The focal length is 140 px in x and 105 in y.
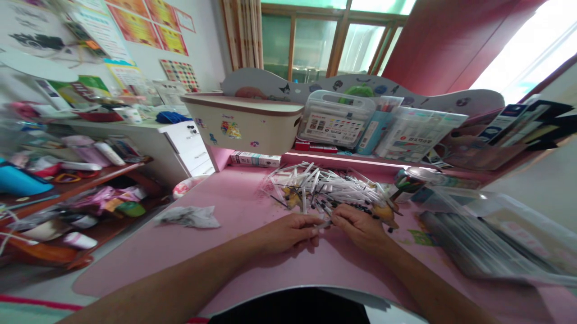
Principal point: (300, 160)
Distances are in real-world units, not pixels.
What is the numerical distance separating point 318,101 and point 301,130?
10.0cm

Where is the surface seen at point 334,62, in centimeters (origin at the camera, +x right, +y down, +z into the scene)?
(45.4, -172.1, 184.8)

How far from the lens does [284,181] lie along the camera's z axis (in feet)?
1.476

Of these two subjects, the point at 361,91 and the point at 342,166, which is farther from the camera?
the point at 342,166

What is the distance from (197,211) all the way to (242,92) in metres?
0.422

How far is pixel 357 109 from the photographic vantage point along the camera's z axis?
13.18 inches

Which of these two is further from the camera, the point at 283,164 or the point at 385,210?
the point at 283,164

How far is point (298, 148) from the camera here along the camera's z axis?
37.1 cm

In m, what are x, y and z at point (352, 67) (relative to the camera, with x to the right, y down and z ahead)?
(1.009, -2.388, 2.709)

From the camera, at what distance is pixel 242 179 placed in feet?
1.481

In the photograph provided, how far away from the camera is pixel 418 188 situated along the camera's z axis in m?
0.371

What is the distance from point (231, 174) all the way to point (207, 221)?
21.3 cm

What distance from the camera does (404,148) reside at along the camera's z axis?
0.338 meters

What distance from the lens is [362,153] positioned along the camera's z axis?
1.291ft

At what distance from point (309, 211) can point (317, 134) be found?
0.872ft

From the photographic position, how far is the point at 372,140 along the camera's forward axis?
1.210 feet

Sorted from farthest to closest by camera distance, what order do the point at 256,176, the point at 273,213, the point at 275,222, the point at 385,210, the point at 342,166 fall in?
the point at 342,166 > the point at 256,176 > the point at 385,210 > the point at 273,213 > the point at 275,222

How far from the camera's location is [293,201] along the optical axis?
37.9 cm

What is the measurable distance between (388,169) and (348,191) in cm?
35.7

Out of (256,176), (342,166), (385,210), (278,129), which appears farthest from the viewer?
(342,166)

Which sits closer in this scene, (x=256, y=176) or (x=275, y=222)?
(x=275, y=222)

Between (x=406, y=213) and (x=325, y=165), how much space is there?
303 mm

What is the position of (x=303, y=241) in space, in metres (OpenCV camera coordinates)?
(0.005, 0.198, 0.253)
